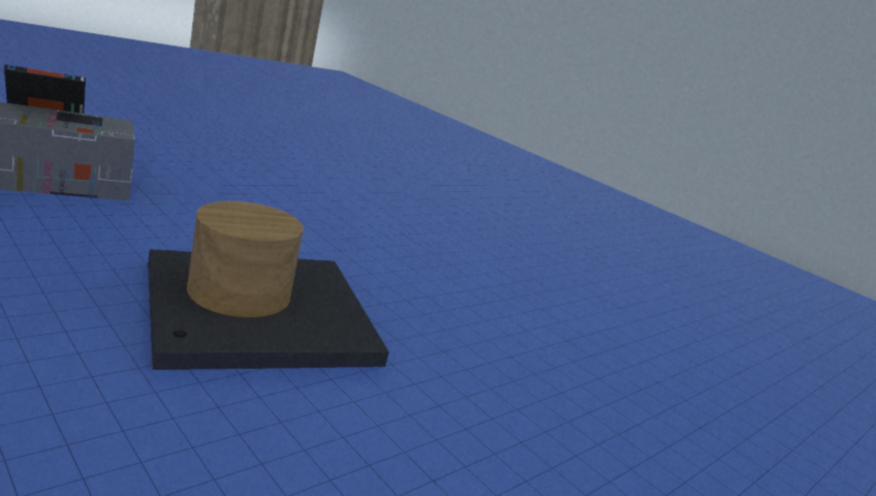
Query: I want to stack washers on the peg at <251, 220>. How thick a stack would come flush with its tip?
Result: 0.043 meters.
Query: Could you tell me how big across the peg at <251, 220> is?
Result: 0.054 meters.
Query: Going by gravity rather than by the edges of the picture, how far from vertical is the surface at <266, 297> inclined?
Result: 0 degrees.
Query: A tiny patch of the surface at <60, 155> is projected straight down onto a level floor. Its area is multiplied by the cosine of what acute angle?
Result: 90 degrees.
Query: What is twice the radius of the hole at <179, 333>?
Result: 0.007 meters.
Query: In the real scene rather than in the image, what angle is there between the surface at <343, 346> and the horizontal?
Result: 2 degrees.
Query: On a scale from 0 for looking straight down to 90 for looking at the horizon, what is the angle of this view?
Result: 70 degrees.
